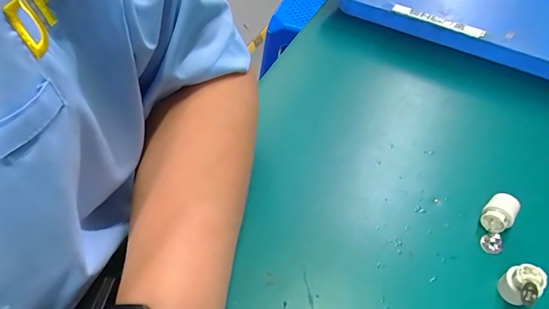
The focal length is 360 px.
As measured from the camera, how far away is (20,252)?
14.7 centimetres

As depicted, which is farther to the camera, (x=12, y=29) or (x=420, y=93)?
(x=420, y=93)

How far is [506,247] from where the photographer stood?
27.6cm

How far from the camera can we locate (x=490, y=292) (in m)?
0.257

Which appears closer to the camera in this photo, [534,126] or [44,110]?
[44,110]

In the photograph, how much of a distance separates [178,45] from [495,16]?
49.8 cm

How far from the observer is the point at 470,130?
0.348 metres

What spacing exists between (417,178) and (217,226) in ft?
0.606

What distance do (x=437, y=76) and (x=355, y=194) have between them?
201 millimetres

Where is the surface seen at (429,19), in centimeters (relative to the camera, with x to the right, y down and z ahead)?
(17.5, -15.3, 41.1)

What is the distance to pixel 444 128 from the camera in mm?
352

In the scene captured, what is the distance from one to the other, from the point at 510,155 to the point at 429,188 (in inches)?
3.65

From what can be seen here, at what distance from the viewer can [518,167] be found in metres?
0.322

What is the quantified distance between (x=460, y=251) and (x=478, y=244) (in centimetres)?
1.6

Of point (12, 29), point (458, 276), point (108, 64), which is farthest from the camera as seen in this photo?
point (458, 276)

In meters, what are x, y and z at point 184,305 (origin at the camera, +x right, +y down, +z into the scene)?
(-0.047, 0.079, 0.190)

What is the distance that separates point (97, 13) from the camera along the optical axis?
17.4cm

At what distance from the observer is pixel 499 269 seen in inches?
10.38

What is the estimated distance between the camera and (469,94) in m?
0.390

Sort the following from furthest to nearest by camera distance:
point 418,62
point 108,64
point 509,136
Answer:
point 418,62 → point 509,136 → point 108,64

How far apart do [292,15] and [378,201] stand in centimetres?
80.7

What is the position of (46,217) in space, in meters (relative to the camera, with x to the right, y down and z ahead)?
(-0.097, 0.027, 0.154)
